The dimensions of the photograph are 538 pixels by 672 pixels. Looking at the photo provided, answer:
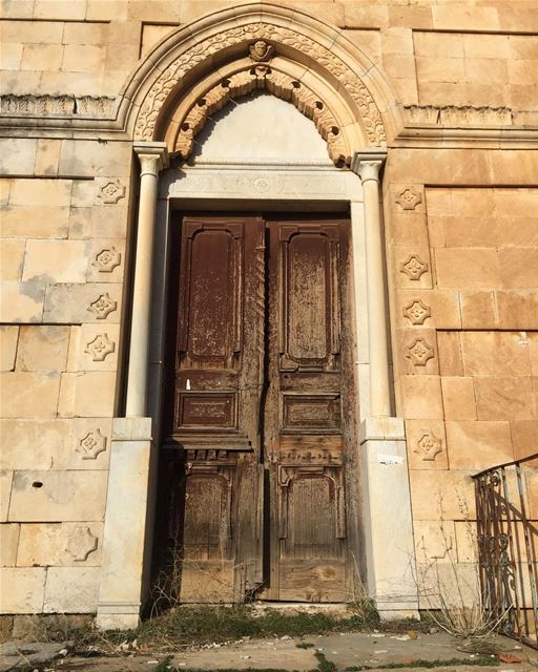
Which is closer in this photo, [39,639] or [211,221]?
[39,639]

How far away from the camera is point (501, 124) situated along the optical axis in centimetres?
728

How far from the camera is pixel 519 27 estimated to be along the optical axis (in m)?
7.79

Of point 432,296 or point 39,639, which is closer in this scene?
point 39,639

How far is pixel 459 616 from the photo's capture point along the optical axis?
5.31 meters

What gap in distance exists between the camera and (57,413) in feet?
20.3

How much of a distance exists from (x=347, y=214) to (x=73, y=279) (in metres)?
3.04

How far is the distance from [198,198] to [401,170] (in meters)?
2.19

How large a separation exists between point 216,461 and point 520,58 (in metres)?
5.65

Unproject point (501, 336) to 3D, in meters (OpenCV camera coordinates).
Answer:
(2.29, 0.01, 6.63)

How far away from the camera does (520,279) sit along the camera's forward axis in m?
6.77

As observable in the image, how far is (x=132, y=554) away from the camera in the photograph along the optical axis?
5.72m

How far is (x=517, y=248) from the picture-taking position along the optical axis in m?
6.89

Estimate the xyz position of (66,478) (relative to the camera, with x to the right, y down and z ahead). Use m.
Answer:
(-1.80, 1.26, 5.99)

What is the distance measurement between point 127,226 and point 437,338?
3280mm

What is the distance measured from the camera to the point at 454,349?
21.6 ft

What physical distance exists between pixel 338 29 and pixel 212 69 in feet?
4.85

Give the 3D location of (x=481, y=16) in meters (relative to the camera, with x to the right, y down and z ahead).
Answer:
(2.46, -3.71, 7.82)

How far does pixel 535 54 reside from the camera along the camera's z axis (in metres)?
7.74

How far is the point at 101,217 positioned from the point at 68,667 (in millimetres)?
4134
